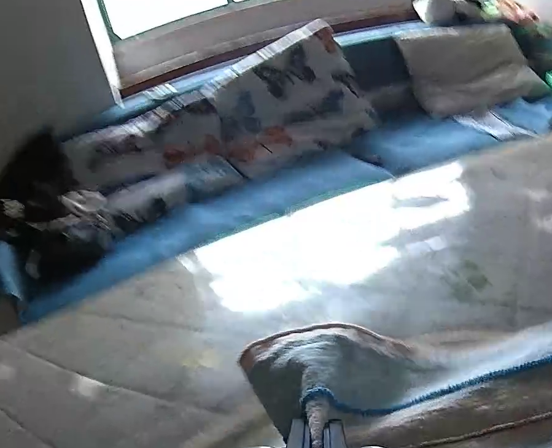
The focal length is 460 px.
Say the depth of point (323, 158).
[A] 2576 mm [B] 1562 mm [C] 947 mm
B
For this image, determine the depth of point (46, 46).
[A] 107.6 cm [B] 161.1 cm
B
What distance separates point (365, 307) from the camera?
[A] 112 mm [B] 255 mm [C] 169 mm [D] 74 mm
B
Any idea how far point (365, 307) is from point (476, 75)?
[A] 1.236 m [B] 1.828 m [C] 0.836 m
B
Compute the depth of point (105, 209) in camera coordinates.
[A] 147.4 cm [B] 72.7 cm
A
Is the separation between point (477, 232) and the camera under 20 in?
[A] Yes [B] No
A
